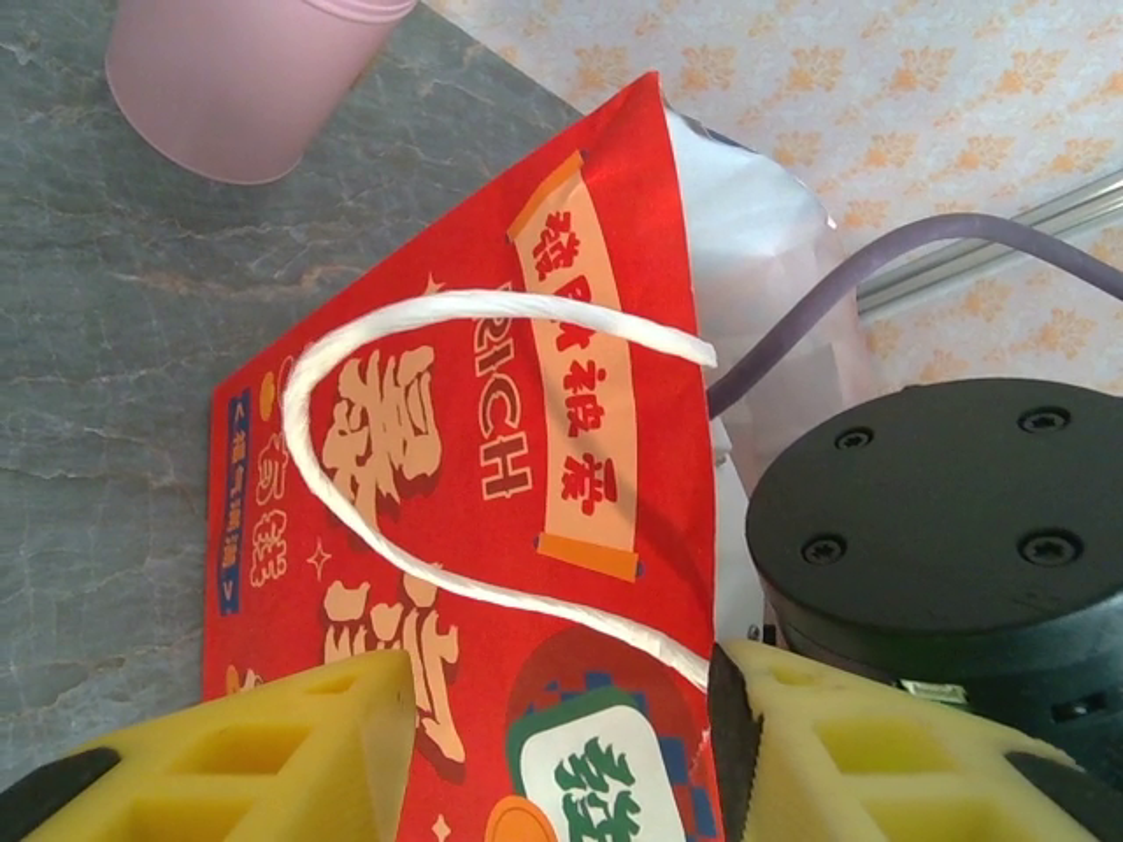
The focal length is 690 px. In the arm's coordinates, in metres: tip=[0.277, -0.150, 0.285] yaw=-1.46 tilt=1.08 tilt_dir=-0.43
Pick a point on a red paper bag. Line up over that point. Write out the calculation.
Red paper bag: at (551, 709)
Going straight down, the gripper lands at: (107, 703)
Gap right in the image ≈ 0.043 m
Gap up in the image ≈ -0.004 m
Image right, in the arm's axes = (cos(yaw), sin(yaw)) = (cos(-1.46), sin(-1.46)) = (0.111, -0.994)
Image up, in the arm's axes = (-sin(yaw), cos(yaw)) = (0.994, 0.111)
Move = gap right × image right + gap up × image up = 0.043 × (0.111, -0.994) + (-0.004) × (0.994, 0.111) = (0.001, -0.043) m
Target = tip + move = (0.277, -0.150) + (0.001, -0.043) = (0.278, -0.193) m
Length of the move = √(0.001² + (-0.043)²) = 0.043 m
Already lined up (within 0.02 m)? 0.043 ≥ 0.02, so no
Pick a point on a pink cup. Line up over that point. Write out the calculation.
Pink cup: at (228, 83)
Going straight down, the gripper lands at: (107, 703)
Gap right in the image ≈ -0.024 m (measured parallel to the ground, though from here the point appears right of the landing spot)
Gap up in the image ≈ 0.267 m
Image right, in the arm's axes = (cos(yaw), sin(yaw)) = (cos(-1.46), sin(-1.46)) = (0.111, -0.994)
Image up, in the arm's axes = (-sin(yaw), cos(yaw)) = (0.994, 0.111)
Move = gap right × image right + gap up × image up = -0.024 × (0.111, -0.994) + 0.267 × (0.994, 0.111) = (0.263, 0.053) m
Target = tip + move = (0.277, -0.150) + (0.263, 0.053) = (0.540, -0.097) m
Length of the move = √(0.263² + 0.053²) = 0.268 m
Already lined up (within 0.02 m)? 0.268 ≥ 0.02, so no
